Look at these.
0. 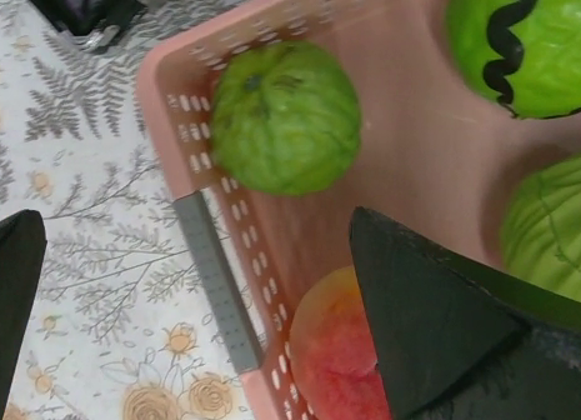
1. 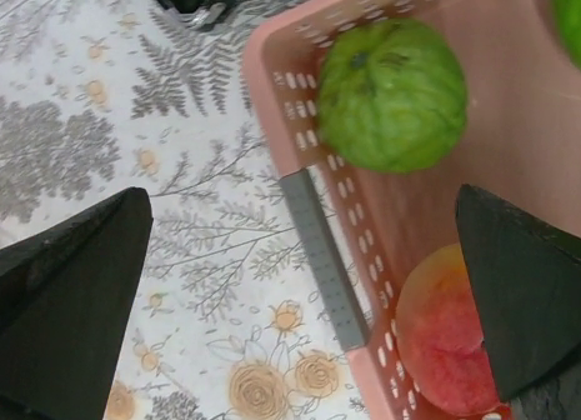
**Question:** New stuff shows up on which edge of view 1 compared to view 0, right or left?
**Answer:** Left

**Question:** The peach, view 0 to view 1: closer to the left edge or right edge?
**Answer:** Right edge

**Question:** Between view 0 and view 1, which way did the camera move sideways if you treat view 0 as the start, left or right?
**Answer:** Left

